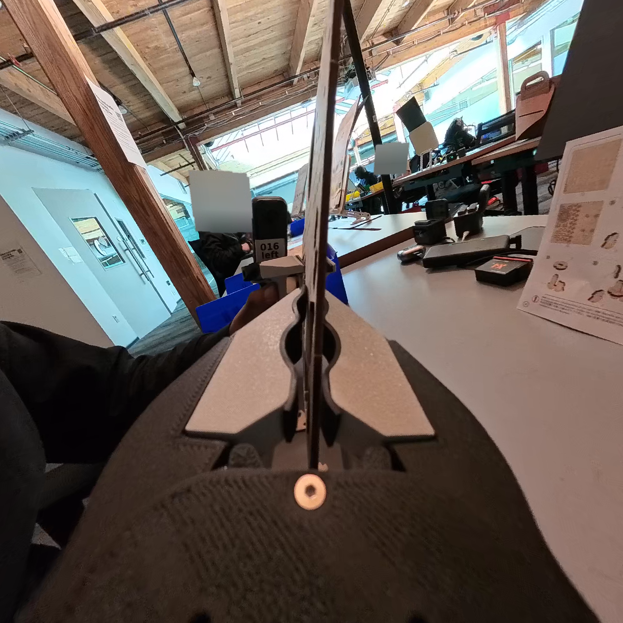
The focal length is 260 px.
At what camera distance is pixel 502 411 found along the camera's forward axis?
0.662 ft

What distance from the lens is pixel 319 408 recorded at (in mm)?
106

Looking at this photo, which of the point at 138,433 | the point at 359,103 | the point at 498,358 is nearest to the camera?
the point at 138,433

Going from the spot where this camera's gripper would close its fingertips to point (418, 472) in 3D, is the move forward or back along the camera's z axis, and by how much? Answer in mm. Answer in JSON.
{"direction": "back", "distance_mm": 96}

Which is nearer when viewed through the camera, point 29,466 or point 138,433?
point 138,433

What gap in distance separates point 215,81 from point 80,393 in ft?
20.419

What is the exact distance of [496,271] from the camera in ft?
1.175

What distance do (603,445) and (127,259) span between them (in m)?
5.680

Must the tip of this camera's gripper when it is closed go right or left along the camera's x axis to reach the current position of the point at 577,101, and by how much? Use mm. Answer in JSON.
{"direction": "right", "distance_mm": 254}

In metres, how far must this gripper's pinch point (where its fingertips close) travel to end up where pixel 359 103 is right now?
1.300

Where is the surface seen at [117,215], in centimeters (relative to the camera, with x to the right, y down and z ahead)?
(-364.0, -180.9, 491.5)

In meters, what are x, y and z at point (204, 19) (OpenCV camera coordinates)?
(-1.377, -3.758, 3.365)

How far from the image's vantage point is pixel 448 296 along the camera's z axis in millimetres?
388

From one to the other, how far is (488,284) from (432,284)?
0.084 m

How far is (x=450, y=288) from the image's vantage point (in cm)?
40.5

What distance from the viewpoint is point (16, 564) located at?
0.725ft

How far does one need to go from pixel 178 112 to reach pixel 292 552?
6.564 meters

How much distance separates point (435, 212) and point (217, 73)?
5.732 m

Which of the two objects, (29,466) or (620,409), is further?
(29,466)

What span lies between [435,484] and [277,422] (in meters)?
0.038

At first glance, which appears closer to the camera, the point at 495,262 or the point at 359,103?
the point at 495,262

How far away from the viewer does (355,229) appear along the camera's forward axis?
1.137 meters

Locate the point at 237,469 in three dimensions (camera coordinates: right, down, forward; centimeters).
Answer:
(-1.6, 3.4, 5.6)

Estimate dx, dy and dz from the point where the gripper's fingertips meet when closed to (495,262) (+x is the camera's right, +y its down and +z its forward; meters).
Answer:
(0.267, -0.058, 0.227)

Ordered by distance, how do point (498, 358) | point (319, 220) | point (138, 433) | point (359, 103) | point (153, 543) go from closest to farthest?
point (153, 543), point (138, 433), point (319, 220), point (498, 358), point (359, 103)

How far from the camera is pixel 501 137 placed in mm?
2511

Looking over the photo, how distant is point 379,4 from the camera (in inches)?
158.25
